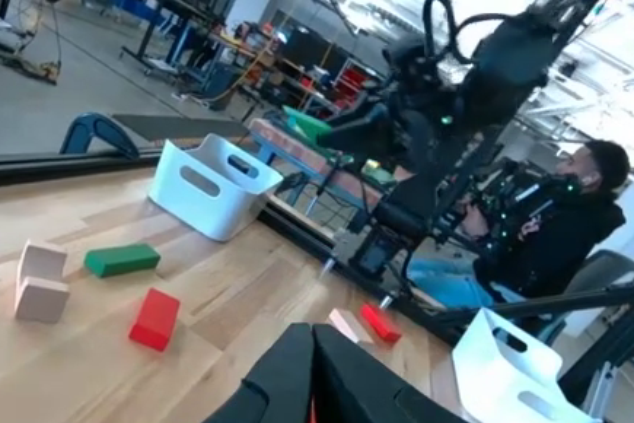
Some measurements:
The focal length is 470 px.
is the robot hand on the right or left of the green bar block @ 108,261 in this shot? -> right
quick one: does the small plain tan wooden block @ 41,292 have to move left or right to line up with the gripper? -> right
